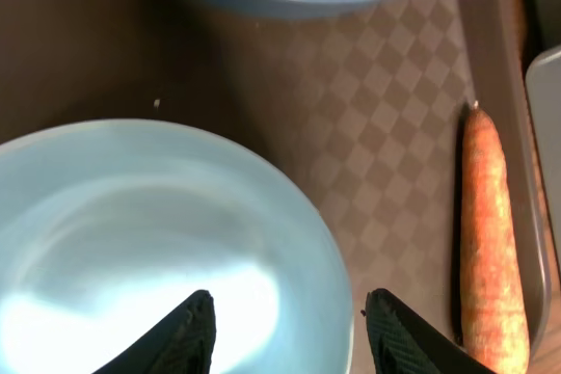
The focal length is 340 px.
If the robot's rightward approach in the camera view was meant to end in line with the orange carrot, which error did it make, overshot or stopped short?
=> stopped short
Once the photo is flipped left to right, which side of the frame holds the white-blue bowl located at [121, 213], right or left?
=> right
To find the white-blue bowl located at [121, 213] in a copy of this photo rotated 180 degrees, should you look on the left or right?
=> right
